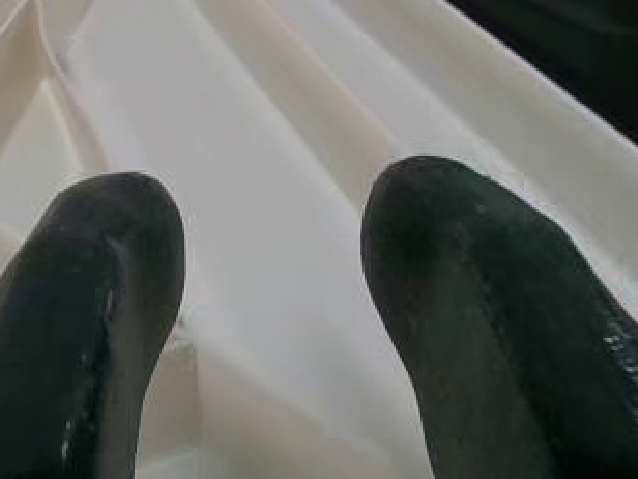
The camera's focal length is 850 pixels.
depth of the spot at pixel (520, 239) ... 7.8 cm.
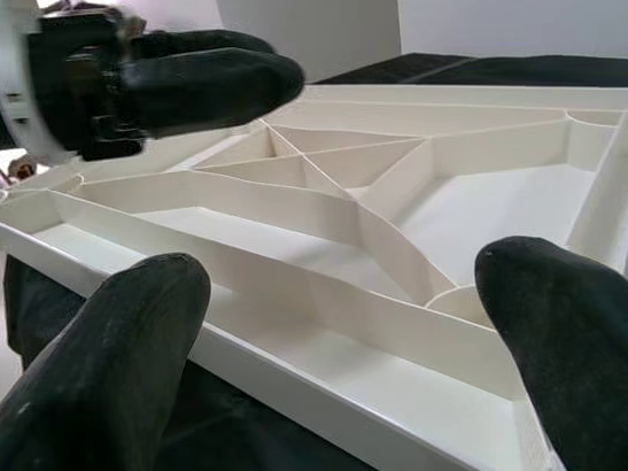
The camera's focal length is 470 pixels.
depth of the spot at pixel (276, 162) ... 32.7 cm.
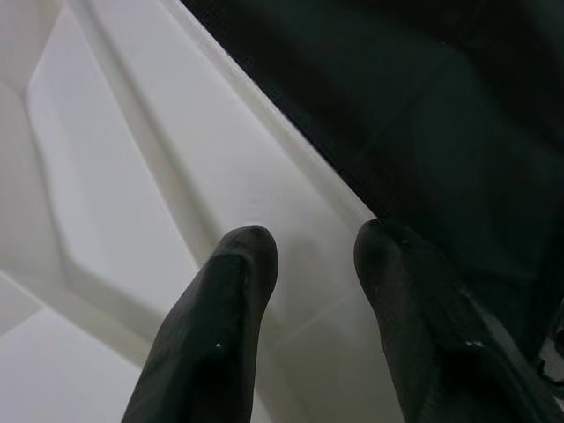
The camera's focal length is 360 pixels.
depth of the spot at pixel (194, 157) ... 16.8 cm.
